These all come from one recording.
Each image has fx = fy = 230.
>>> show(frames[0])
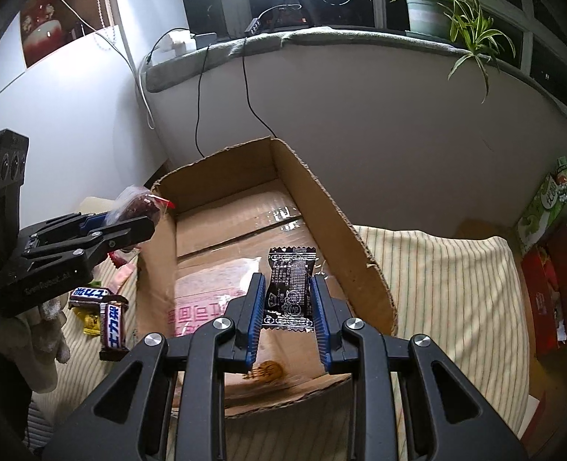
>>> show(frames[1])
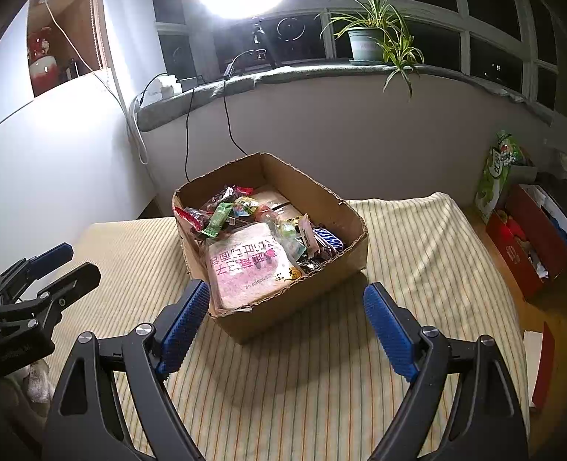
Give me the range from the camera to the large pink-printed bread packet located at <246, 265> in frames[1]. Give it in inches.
8.6
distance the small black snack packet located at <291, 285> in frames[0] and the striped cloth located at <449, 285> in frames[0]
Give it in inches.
6.5
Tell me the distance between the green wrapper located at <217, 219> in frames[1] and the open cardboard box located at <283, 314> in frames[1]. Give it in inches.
5.2
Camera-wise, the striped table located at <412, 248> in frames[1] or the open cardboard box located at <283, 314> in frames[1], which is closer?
open cardboard box
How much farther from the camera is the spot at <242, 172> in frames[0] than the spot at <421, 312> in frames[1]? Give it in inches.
3.6
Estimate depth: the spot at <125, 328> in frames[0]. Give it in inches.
7.5
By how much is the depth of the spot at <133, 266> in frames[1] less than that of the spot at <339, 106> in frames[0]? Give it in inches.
4.0
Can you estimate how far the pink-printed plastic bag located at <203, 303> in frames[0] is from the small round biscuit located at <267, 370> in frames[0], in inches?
2.7
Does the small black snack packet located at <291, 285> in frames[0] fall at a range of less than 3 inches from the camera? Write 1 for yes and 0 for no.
0
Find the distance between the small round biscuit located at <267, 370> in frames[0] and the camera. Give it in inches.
4.7
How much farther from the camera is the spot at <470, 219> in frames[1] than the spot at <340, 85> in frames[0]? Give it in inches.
8.2
